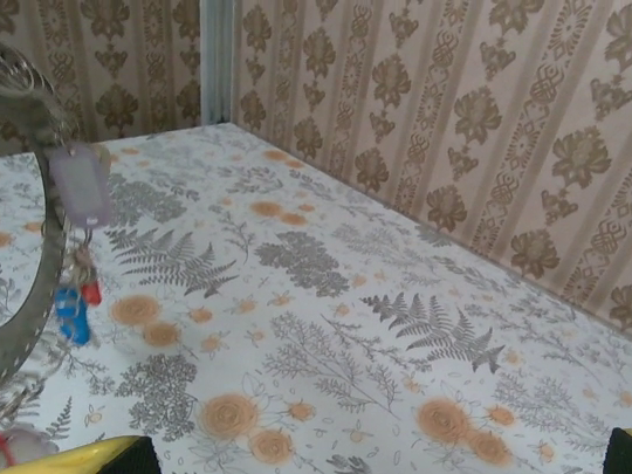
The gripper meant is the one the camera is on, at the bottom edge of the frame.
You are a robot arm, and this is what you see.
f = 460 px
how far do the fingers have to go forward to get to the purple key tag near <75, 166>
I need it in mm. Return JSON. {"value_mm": 155}
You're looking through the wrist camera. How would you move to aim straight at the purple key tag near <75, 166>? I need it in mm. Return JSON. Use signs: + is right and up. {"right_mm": -147, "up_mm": 29}
